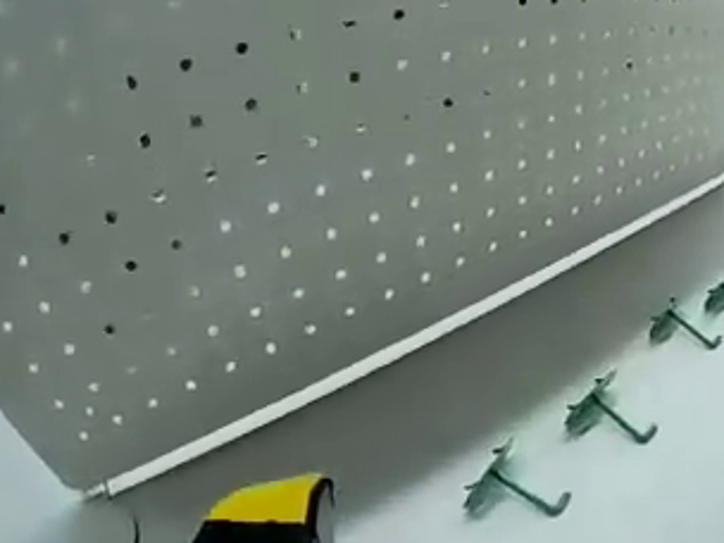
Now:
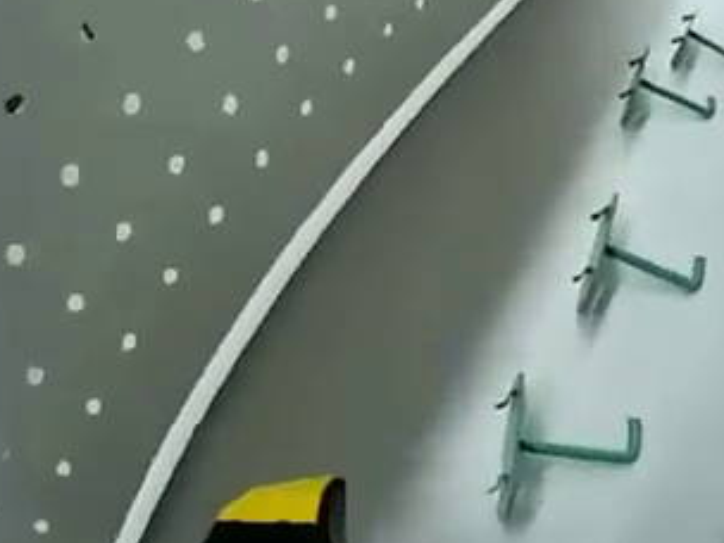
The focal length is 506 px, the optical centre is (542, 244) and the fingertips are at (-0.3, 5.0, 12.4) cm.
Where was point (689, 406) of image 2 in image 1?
[606, 502]
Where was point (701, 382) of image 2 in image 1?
[620, 493]
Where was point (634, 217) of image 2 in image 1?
[624, 393]
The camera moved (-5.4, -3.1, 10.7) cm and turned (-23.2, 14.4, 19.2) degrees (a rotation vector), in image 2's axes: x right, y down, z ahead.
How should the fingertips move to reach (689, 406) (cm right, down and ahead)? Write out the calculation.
Same point in image 1: (606, 502)
Lens distortion: large, but it mostly cancels out here
With the camera's turn undone = (606, 502) rotated by (23.2, -14.4, -19.2) degrees = (519, 268)
Shift in x = 519 - 689 = -170 px
Pixels from centre = 519 - 542 = -23 px
Depth = (focal length × move right - pixels from centre × move ahead) / shift = (506 × (-5.4) - (-23) × 10.7) / (-170) = (-2732.4 - (-246.1)) / (-170) = -2486.3 / (-170) = 14.6 cm
Right of the camera ≈ 4.5 cm
Down from the camera ≈ 5.0 cm
From the fingertips = (right, down, depth) - fingertips = (4.5, 5.0, 14.6) - (-0.3, 5.0, 12.4) = (4.8, 0.0, 2.2) cm
If I closed now, would that point be between the fingertips? no
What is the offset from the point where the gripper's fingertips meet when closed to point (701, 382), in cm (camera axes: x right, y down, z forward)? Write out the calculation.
Same point in image 1: (620, 493)
Lens distortion: large, but it mostly cancels out here
With the camera's turn undone = (620, 493) rotated by (23.2, -14.4, -19.2) degrees = (528, 257)
Shift in x = 528 - 701 = -173 px
Pixels from centre = 528 - 542 = -14 px
Depth = (focal length × move right - pixels from centre × move ahead) / shift = (506 × (-5.4) - (-14) × 10.7) / (-173) = (-2732.4 - (-149.8)) / (-173) = -2582.6 / (-173) = 14.9 cm
Right of the camera ≈ 5.0 cm
Down from the camera ≈ 4.3 cm
From the fingertips = (right, down, depth) - fingertips = (5.0, 4.3, 14.9) - (-0.3, 5.0, 12.4) = (5.3, -0.7, 2.5) cm
If I closed now, would that point be between the fingertips? no
